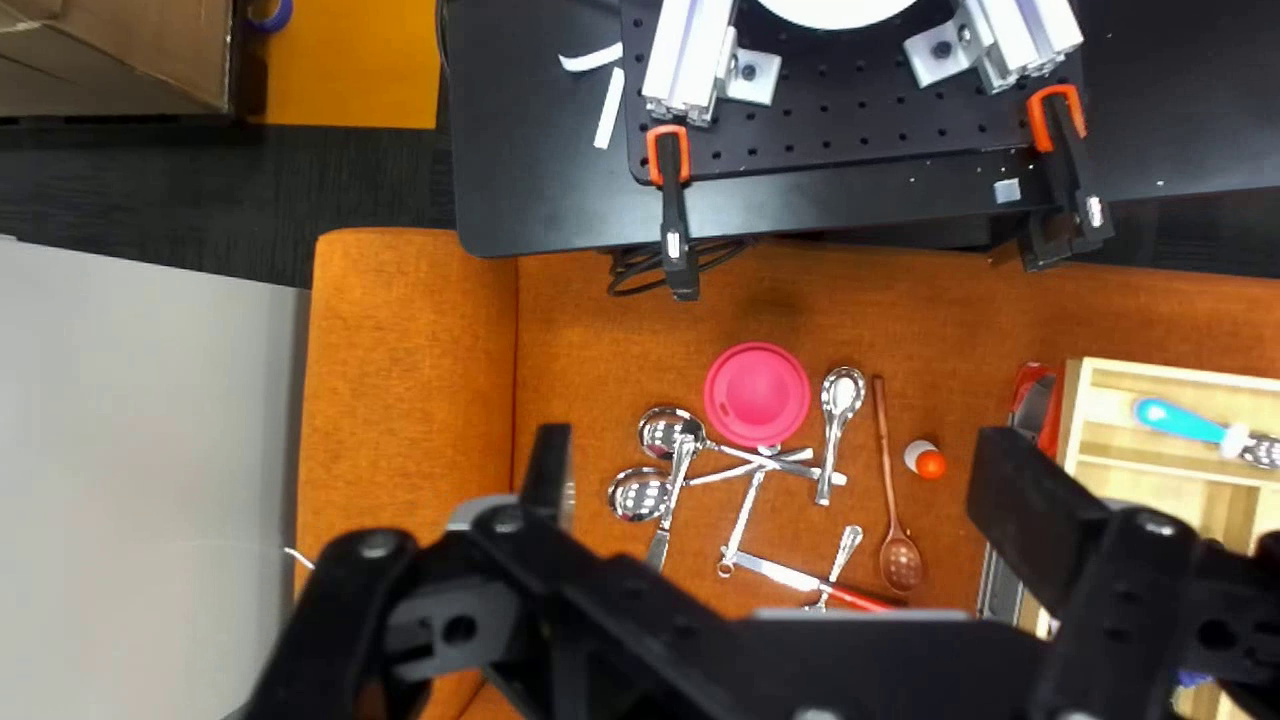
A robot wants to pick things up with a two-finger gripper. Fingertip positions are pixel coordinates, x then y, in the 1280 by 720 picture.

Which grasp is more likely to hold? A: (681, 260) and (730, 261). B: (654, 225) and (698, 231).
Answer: B

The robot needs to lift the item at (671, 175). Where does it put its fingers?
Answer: [[651, 203], [700, 202]]

